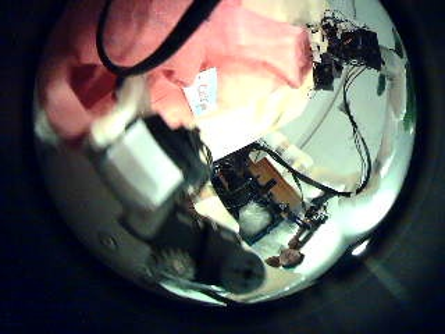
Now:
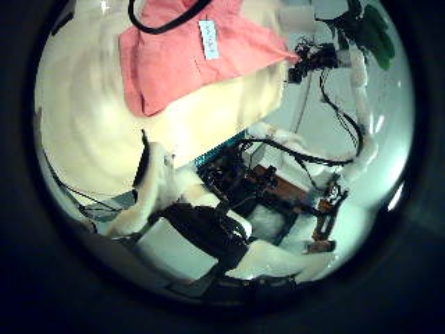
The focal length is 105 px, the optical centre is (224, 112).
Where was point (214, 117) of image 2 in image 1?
[232, 133]
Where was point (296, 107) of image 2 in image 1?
[317, 115]
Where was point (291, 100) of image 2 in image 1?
[313, 107]
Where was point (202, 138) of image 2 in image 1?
[217, 149]
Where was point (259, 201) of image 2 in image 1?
[255, 197]
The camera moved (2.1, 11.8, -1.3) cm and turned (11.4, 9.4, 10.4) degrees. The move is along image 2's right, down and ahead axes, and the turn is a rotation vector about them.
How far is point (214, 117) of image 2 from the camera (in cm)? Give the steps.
In image 1: (232, 133)
Lens distortion: small
With the camera's turn undone = (232, 133) rotated by (-11.4, -9.4, -10.4) degrees = (221, 155)
Parallax in y = 155 − 117 = 38 px
Pixels from centre = 155 − 112 = 43 px
Depth = (focal length × move down − pixels from centre × move ahead) ÷ parallax = (105 × 11.8 − 43 × (-1.3)) ÷ 38 = (1239 − (-55.9)) ÷ 38 = 1294.9 ÷ 38 = 34.1 cm
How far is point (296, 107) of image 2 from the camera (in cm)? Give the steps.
In image 1: (317, 115)
Lens distortion: too large to triangulate
Depth by eye ≈ 108.4 cm
